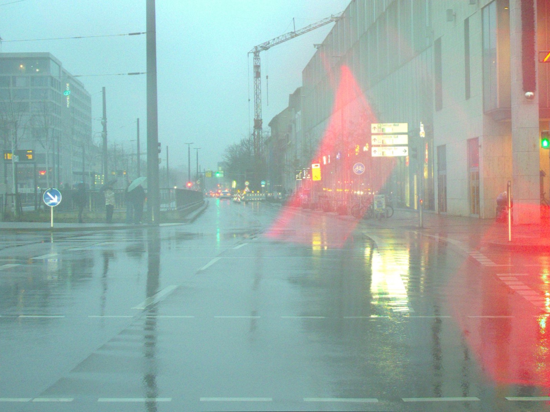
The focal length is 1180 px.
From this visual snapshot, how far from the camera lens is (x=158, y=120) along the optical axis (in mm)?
45695

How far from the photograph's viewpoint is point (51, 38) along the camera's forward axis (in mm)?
39126

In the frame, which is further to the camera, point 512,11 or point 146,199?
point 512,11

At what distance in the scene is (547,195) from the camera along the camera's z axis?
44902 millimetres

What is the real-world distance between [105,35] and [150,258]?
9.35 m

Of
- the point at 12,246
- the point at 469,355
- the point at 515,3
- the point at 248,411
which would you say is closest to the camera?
the point at 248,411

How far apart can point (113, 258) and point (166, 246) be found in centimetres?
582

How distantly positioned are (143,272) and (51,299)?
10.4ft

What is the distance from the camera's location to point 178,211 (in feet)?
173

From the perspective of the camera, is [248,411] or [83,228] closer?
[248,411]

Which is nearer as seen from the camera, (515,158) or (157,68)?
(157,68)

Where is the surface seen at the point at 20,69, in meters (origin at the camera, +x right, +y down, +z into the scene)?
(-8.39, -4.49, 38.94)

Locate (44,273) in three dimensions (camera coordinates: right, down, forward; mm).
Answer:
(-7657, 2229, 39279)

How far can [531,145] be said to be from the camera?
147 ft

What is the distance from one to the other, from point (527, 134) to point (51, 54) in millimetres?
18160

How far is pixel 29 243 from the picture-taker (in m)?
39.3

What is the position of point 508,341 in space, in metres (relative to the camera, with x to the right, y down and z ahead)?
(9.61, 5.53, 48.42)

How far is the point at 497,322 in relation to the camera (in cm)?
5098

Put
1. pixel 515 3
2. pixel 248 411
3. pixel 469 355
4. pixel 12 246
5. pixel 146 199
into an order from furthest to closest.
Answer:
1. pixel 469 355
2. pixel 515 3
3. pixel 146 199
4. pixel 12 246
5. pixel 248 411

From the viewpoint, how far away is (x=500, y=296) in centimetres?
5084

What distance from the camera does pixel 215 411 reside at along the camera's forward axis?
781 cm

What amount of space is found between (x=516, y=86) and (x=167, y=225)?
15678 millimetres

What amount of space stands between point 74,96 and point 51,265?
5.68m
